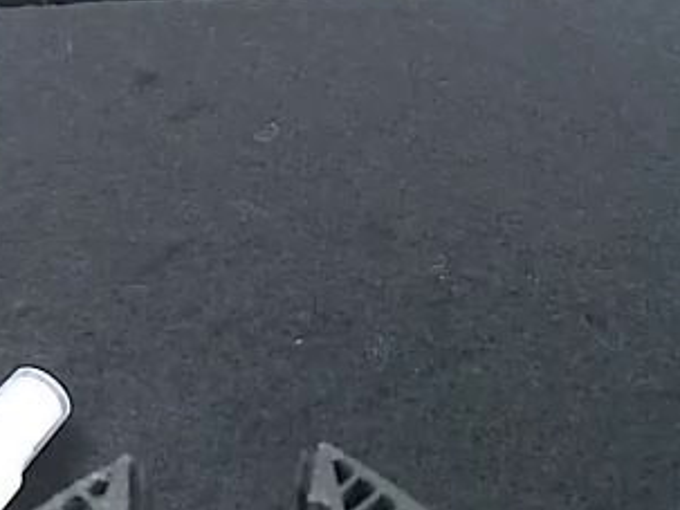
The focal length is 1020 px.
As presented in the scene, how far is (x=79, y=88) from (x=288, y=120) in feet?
0.264

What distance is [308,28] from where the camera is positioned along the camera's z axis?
0.396 m

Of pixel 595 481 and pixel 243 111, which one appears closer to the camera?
pixel 595 481

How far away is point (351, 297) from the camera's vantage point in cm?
28.5

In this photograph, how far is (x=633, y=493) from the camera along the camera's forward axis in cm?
23.8

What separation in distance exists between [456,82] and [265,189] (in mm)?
86

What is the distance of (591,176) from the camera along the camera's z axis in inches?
12.73

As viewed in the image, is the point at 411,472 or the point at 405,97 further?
the point at 405,97

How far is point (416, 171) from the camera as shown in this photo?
1.072 feet

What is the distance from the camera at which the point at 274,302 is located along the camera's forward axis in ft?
0.929

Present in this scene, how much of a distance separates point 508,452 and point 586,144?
126mm

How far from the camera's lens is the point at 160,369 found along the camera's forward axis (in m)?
0.265

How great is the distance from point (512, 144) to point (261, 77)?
0.308ft

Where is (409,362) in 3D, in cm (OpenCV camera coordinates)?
(1.8, 2.8, 26.7)

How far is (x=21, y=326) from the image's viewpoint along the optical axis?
0.277 m

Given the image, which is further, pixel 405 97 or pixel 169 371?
pixel 405 97

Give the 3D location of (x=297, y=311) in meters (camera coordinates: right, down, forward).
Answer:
(-0.012, 0.015, 0.281)

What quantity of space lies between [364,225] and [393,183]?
0.075 feet

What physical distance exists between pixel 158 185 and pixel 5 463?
117mm

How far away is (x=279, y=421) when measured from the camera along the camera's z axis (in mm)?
252

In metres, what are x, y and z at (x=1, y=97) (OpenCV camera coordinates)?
(-0.123, -0.057, 0.364)
